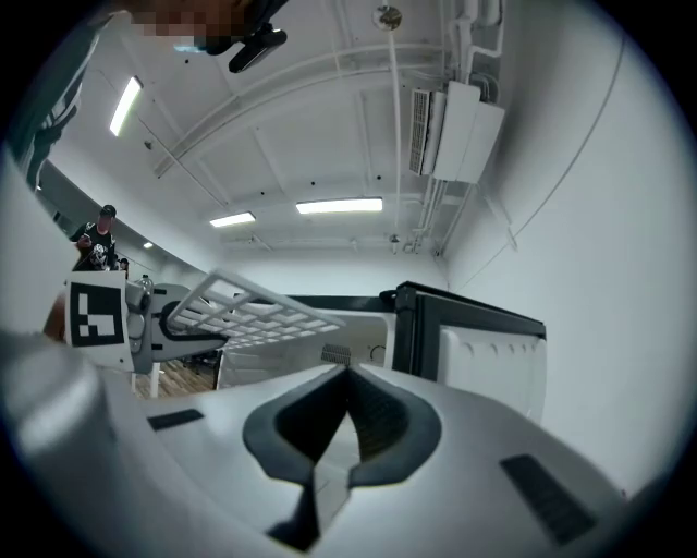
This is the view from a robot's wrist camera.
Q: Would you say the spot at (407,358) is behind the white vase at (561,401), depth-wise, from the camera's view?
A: Not in frame
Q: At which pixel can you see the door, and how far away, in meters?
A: (479,350), 0.16 m
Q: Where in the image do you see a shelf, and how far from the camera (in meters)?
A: (252,310), 0.12 m
